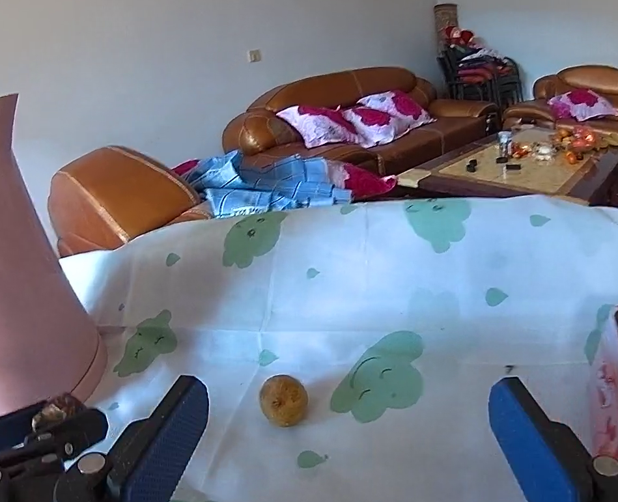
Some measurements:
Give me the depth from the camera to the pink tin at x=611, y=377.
Around 13.5 centimeters.
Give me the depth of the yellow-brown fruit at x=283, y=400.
Around 19.5 centimeters.
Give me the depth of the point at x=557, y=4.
Around 285.7 centimeters.
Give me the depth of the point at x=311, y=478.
Around 16.9 centimeters.
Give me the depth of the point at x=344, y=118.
Around 244.9 centimeters.
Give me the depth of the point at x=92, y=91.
Around 197.9 centimeters.
